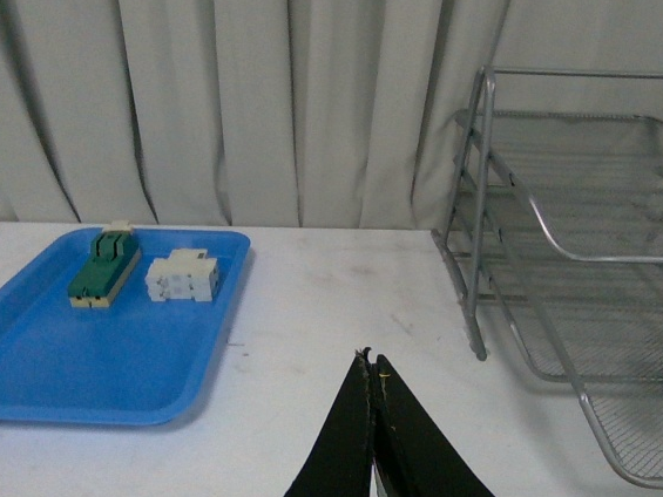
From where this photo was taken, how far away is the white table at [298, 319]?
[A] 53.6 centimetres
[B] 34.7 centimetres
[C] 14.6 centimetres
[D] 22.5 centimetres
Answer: A
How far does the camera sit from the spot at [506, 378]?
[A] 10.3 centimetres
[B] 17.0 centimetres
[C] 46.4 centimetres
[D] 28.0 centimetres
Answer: C
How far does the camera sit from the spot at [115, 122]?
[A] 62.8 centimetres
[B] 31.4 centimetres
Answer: A
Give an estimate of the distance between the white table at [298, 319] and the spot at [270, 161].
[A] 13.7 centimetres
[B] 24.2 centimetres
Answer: B
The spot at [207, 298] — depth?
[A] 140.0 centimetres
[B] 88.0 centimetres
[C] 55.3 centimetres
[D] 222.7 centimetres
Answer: C
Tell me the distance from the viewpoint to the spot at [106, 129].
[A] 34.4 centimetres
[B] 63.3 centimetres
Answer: B
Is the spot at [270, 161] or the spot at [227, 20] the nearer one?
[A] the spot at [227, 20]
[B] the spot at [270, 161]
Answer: A
